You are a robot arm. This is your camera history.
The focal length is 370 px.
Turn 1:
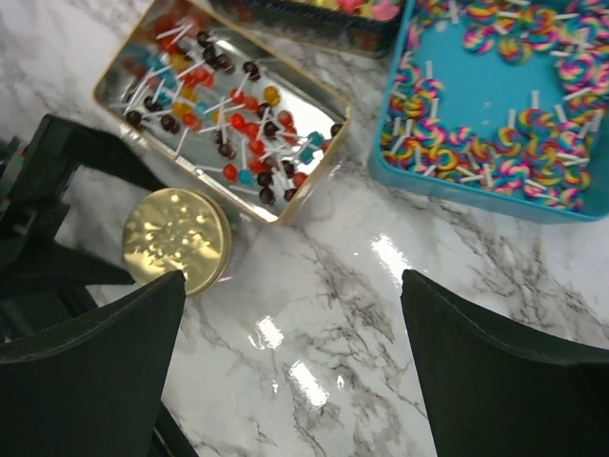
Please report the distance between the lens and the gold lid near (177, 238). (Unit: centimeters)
roughly 27.6 centimetres
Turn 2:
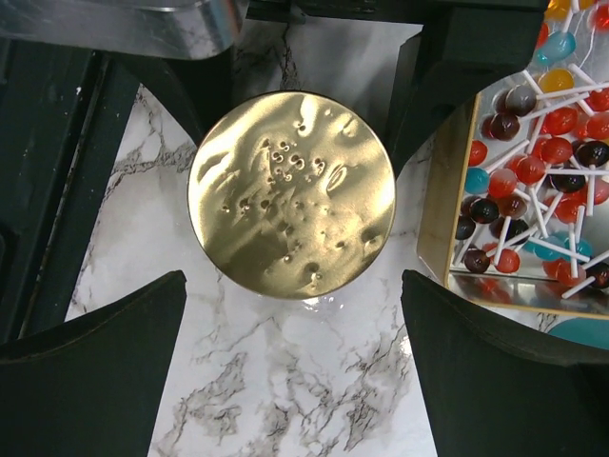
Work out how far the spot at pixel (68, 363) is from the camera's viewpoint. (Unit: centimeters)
roughly 7.7 centimetres
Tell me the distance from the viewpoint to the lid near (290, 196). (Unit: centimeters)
roughly 14.4 centimetres
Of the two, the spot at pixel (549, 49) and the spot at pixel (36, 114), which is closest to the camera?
the spot at pixel (549, 49)
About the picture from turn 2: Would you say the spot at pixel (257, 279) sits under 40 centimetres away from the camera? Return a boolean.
true
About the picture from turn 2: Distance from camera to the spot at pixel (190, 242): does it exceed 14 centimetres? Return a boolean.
true
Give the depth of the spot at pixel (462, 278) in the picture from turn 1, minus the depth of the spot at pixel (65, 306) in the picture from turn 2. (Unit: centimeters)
8.9 centimetres
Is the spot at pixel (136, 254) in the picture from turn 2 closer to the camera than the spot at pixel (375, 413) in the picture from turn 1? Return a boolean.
true
